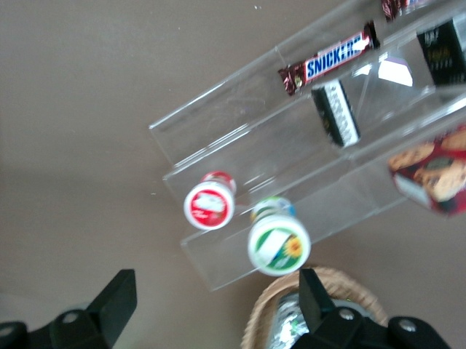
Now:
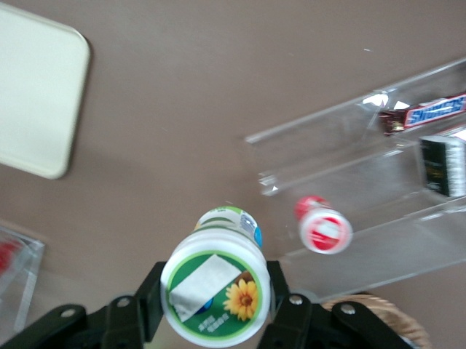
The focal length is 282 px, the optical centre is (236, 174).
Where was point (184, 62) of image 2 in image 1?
[75, 60]
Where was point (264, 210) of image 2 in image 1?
hidden
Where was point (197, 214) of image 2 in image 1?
[127, 212]
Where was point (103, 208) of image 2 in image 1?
[36, 221]
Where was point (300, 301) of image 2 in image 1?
on the gripper
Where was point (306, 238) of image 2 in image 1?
[191, 216]
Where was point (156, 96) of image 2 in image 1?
[58, 100]
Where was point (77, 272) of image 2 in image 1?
[28, 288]
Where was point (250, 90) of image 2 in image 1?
[147, 75]
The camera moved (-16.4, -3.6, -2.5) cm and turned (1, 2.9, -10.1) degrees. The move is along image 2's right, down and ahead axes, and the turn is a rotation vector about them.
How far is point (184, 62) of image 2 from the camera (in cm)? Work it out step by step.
Match in image 1: (75, 60)
Lens distortion: small
Corrected for the turn = (75, 60) rotated by (-1, -2.9, 10.1) degrees = (80, 34)
Disparity in x = 80 - 184 = -104 px
Pixels from centre = 80 - 236 = -156 px
Depth = (focal length · move right - pixels from centre · move ahead) / disparity = (282 · (-16.4) - (-156) · (-2.5)) / (-104) = (-4624.8 - 390) / (-104) = -5014.8 / (-104) = 48.2 cm
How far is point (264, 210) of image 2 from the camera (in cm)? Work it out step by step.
Match in image 1: hidden, so can't triangulate
Depth by eye ≈ 51.9 cm
